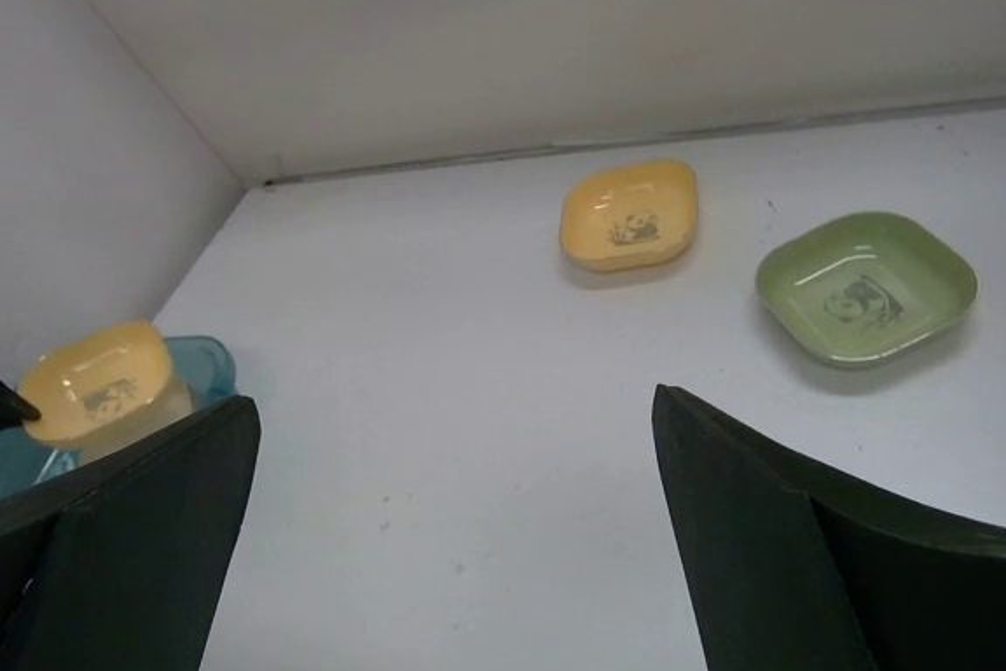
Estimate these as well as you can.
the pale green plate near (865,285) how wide Approximately 5.5 inches.
